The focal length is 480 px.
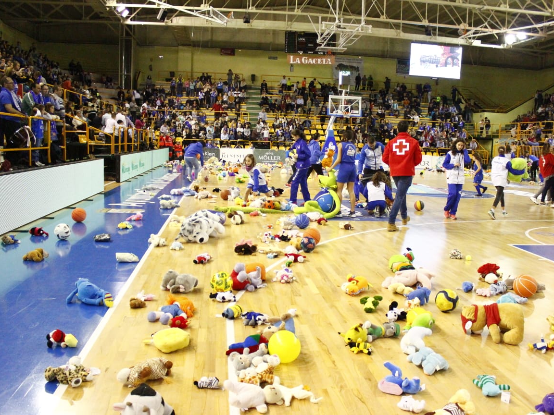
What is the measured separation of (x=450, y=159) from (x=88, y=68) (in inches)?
1257

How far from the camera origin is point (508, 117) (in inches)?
1506

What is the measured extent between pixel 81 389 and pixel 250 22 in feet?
88.9

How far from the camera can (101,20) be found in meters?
30.3

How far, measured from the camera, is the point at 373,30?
27435 millimetres

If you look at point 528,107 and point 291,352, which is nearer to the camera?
point 291,352

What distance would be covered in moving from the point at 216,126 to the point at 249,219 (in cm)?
2088

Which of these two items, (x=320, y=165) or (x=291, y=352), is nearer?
(x=291, y=352)

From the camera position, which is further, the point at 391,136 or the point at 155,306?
the point at 391,136

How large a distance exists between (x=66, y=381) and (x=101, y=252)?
3.63 metres

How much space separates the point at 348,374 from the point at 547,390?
1373 millimetres

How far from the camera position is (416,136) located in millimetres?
32307

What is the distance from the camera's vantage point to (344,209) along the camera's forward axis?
1134cm

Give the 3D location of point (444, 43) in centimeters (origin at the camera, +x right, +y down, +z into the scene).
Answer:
(1130, -1103, 3217)

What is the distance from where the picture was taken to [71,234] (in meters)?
7.77

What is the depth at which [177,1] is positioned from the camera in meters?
30.8

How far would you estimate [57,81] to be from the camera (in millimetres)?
22580

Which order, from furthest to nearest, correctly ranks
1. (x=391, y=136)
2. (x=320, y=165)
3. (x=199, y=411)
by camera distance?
(x=391, y=136) > (x=320, y=165) > (x=199, y=411)

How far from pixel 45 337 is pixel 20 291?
4.34ft

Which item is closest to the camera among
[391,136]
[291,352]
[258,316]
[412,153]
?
[291,352]

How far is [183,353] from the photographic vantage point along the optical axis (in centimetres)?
377

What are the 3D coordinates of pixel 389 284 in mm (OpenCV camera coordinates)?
(1281, 880, 5459)

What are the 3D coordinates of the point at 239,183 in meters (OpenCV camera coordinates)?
(-1.28, -0.81, 16.33)
